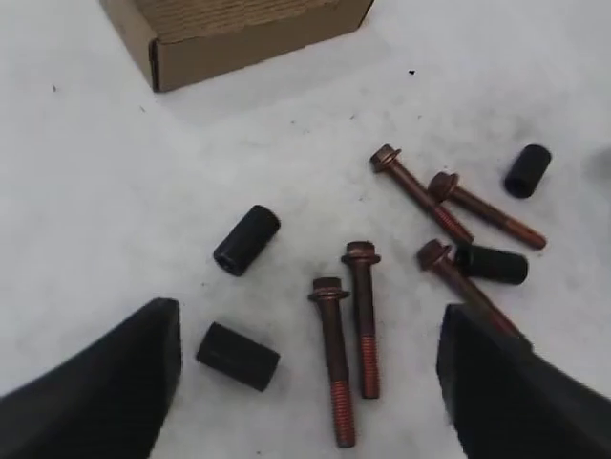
Along its longest axis, the sleeve measures 3.4 cm.
Depth comparison of the box and the sleeve: the farther is the box.
